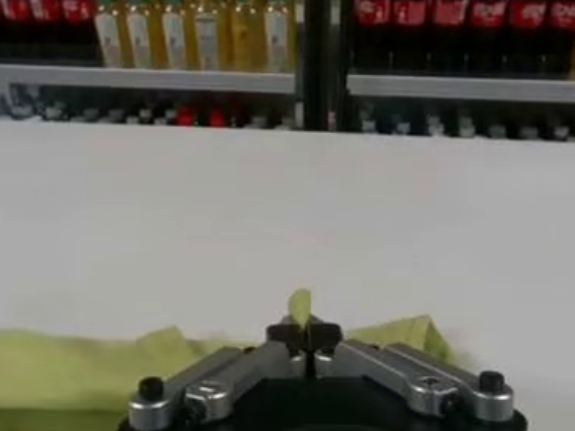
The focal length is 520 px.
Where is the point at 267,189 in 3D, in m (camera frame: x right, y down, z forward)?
(-0.018, -0.023, 0.474)

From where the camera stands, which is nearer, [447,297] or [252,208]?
[447,297]

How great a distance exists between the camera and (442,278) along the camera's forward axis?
0.36m

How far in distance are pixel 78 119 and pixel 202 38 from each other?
0.43 metres

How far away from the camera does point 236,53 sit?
1.09 metres

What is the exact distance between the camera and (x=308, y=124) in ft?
3.34

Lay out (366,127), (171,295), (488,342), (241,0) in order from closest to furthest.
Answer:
(488,342), (171,295), (241,0), (366,127)

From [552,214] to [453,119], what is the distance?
830 millimetres

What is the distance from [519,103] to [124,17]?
0.91 m

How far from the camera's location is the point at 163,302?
34.3 cm

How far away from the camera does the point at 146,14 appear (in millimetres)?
1076

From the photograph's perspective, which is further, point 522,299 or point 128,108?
point 128,108

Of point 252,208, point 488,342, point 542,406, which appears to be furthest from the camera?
point 252,208

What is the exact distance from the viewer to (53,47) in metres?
1.15

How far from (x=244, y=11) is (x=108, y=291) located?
0.83m

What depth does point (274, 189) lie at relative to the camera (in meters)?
0.47

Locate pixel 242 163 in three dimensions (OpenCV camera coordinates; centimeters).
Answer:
(-4.5, -5.2, 52.3)

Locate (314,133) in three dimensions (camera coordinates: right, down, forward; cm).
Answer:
(3.0, -9.1, 57.9)

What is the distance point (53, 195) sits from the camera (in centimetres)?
47.2

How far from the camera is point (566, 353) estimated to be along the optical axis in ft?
0.98

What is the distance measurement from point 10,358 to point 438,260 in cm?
28.6

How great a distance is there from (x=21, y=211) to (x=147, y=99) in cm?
98.3

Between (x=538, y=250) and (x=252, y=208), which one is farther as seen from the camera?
(x=252, y=208)
